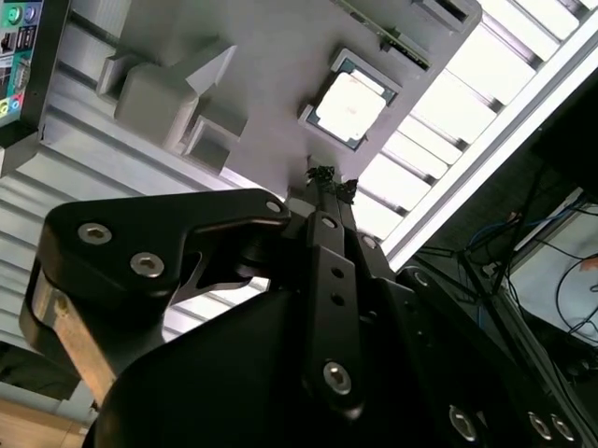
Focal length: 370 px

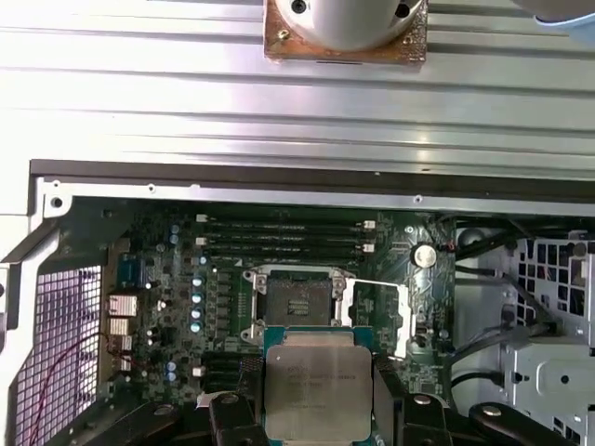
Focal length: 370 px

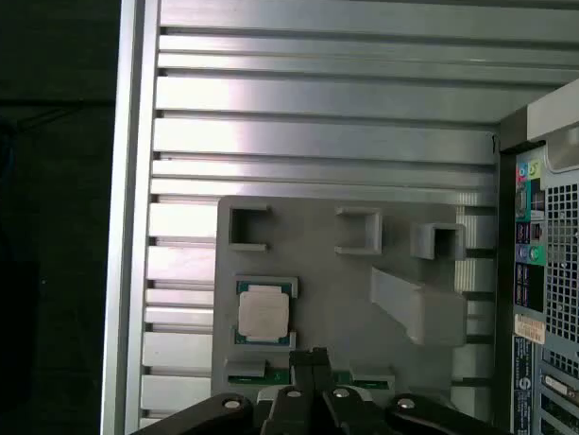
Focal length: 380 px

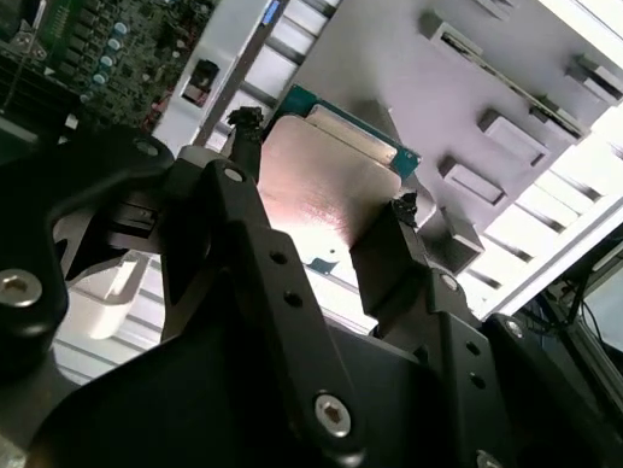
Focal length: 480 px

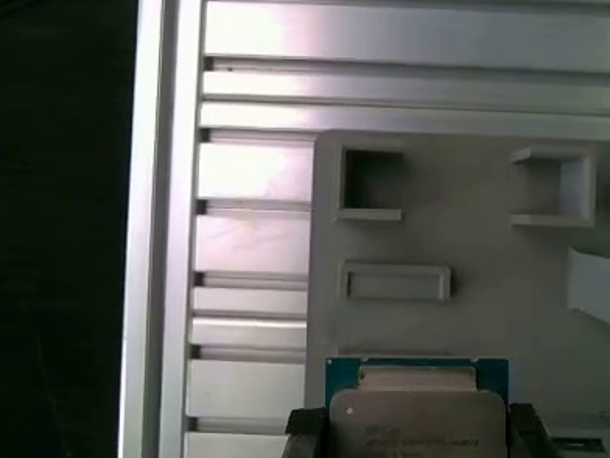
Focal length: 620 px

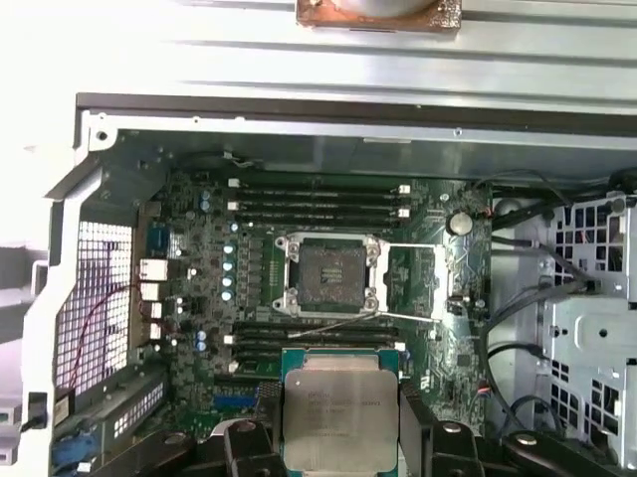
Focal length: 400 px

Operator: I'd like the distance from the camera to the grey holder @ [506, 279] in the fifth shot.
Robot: Approx. 32.7 cm
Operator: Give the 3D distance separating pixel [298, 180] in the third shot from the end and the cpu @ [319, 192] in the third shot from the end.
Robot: Approx. 0.8 cm
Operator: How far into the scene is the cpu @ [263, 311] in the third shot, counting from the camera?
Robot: Approx. 32.4 cm
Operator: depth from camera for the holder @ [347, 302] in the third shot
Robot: Approx. 33.9 cm
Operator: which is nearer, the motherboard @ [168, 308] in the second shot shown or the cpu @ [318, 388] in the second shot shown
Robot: The cpu
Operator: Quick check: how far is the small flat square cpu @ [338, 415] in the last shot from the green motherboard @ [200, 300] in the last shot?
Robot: Approx. 23.3 cm
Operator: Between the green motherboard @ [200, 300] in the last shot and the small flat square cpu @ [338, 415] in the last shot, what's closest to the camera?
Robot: The small flat square cpu
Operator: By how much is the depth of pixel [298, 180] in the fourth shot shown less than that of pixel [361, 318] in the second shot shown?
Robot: 19.7 cm
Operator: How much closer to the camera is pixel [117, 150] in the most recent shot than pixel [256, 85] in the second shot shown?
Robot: 13.9 cm
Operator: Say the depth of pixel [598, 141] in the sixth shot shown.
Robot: Approx. 20.7 cm
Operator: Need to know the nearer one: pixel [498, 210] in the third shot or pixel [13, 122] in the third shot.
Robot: Pixel [498, 210] in the third shot
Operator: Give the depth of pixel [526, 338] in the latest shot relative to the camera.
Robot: Approx. 36.7 cm
